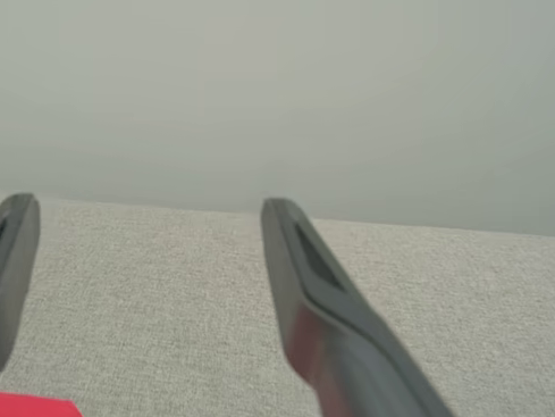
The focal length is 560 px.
Distance of the surface at (489, 208) from the lens, in inches? 29.6 inches
Depth of the surface at (428, 121) minus depth of the surface at (242, 340), in inches? 13.9 inches
If you measured straight from the surface at (342, 90) to the surface at (489, 208) with a ruler, what would you get, in inches? 9.1 inches
Find the distance between the surface at (10, 106) and the camera. [inches] 27.0 inches
